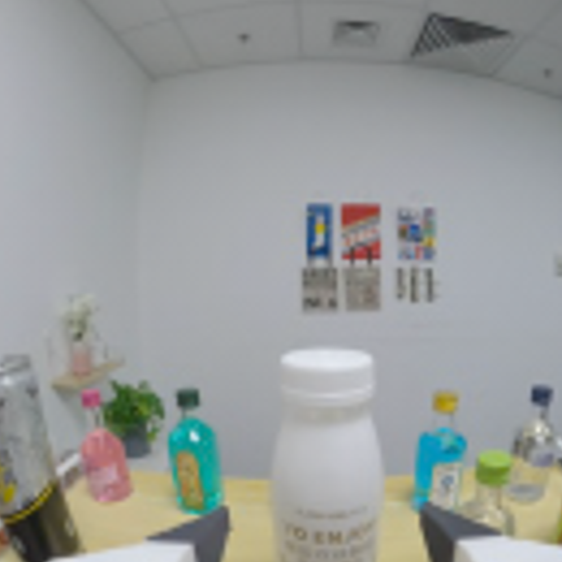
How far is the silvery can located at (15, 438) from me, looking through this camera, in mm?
152 mm
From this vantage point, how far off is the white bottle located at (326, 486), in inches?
5.2 in
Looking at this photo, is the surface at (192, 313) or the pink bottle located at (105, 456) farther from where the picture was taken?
the surface at (192, 313)
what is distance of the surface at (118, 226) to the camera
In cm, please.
183.8 cm
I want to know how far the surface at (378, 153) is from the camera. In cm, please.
195.2 cm
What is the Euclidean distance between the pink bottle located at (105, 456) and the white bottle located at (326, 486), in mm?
221 mm
